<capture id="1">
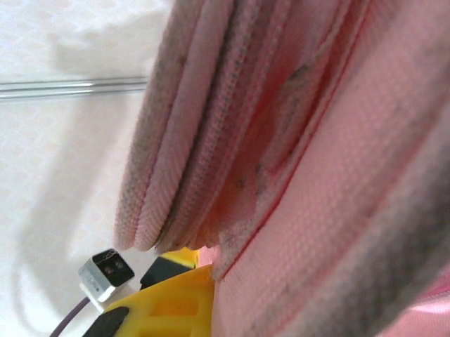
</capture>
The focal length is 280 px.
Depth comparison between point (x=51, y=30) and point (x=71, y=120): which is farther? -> Depth comparison of point (x=51, y=30) and point (x=71, y=120): the farther is point (x=71, y=120).
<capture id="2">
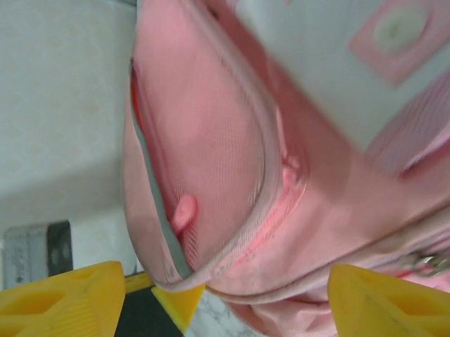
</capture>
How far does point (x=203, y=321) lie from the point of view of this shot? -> Seen from the camera, point (x=203, y=321) lies at a depth of 40.7 cm.
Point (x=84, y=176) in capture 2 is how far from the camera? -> The camera sees point (x=84, y=176) in capture 2 at a depth of 62.8 cm.
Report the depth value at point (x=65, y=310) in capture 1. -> From the look of it, point (x=65, y=310) in capture 1 is 64.9 cm from the camera.
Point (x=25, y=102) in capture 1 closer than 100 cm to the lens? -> yes
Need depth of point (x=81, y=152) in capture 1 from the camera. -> Measured from the camera, point (x=81, y=152) in capture 1 is 71.6 cm away.
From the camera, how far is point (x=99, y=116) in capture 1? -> Measured from the camera, point (x=99, y=116) in capture 1 is 74.4 cm away.
